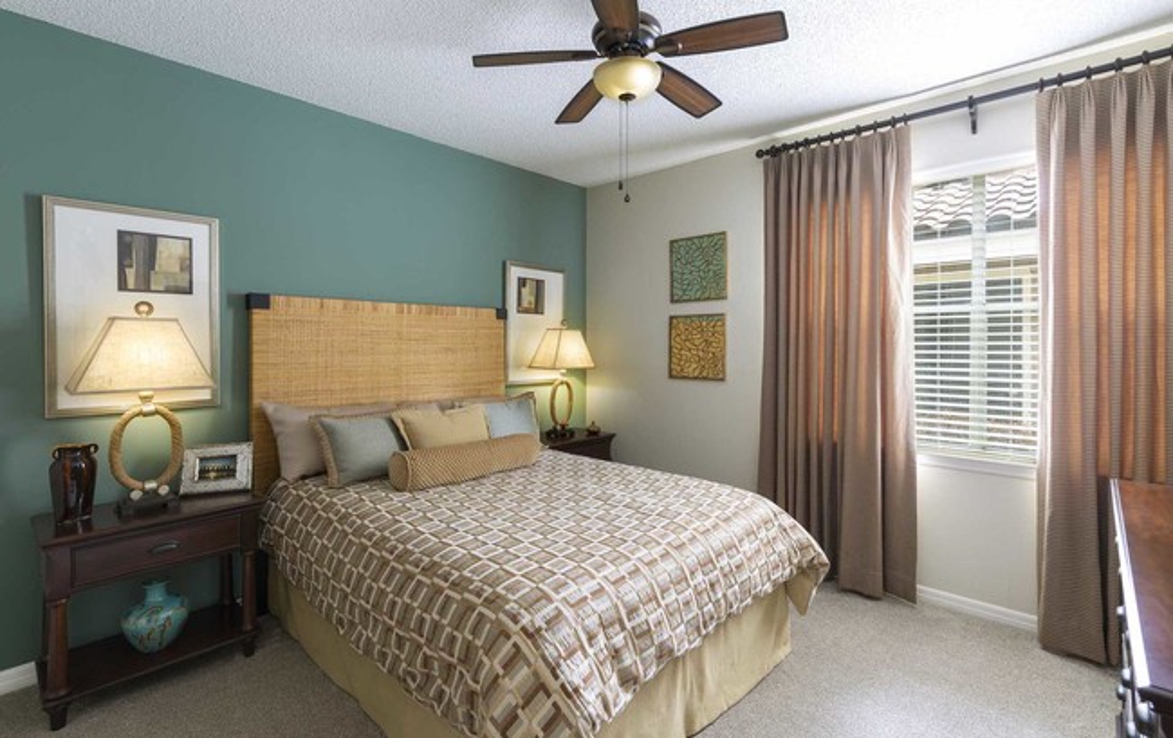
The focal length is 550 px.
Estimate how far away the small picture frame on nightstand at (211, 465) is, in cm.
249.2
